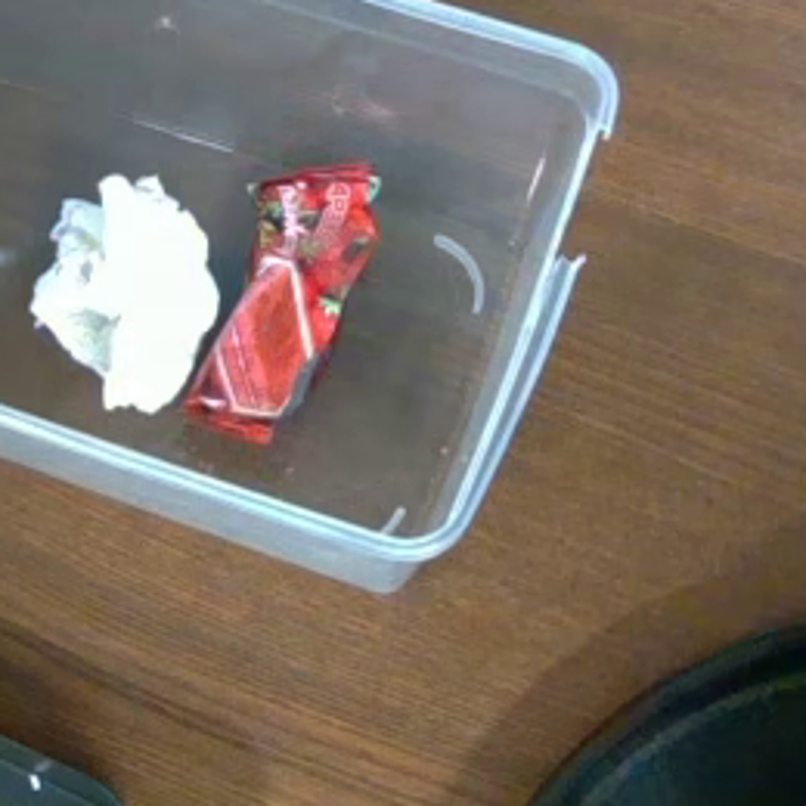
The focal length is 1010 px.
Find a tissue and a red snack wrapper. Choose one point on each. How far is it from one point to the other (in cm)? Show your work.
Tissue: at (128, 292), depth ≈ 37.5 cm
Red snack wrapper: at (320, 227), depth ≈ 39.2 cm
Difference across the image ≈ 7.8 cm
Depth difference = 39.2 − 37.5 = 1.7 cm
Total distance = √(difference across the image² + depth difference²) = √(7.8² + 1.7²) = 8.0 cm
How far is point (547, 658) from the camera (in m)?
0.372
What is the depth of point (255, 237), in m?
0.421
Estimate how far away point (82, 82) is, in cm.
44.0
